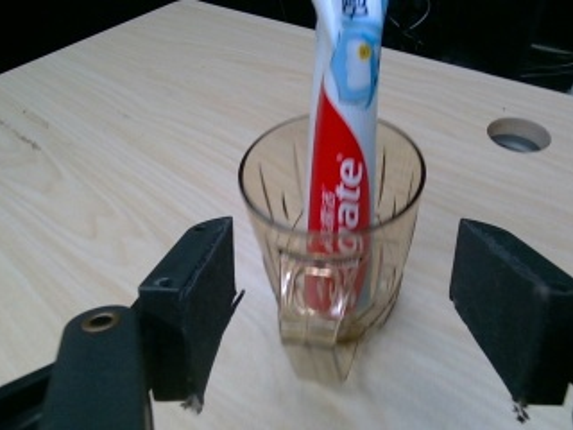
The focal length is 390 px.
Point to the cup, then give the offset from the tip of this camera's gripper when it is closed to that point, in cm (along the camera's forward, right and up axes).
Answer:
(400, 233), offset (3.9, 3.0, -0.1)

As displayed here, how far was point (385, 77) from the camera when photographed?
1.306 feet

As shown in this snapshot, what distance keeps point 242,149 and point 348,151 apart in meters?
0.20

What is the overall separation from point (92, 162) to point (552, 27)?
2032mm

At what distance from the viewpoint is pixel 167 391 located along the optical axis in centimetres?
7.5

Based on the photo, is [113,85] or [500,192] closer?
[500,192]

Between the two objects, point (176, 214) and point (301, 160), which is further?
point (176, 214)

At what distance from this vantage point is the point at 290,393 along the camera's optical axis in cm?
19.9

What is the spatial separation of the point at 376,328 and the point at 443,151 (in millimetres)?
170

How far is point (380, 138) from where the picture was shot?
0.592 ft

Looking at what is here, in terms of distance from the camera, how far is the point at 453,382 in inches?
7.57

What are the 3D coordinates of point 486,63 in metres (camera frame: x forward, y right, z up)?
(1.440, 0.762, 0.578)

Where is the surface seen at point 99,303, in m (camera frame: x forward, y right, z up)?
(0.251, -0.118, -0.056)

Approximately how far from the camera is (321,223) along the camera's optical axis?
0.17 metres

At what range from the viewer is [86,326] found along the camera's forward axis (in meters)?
0.07

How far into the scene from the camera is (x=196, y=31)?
531mm

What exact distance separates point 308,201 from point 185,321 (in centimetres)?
10.7

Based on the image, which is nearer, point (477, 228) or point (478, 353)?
point (477, 228)
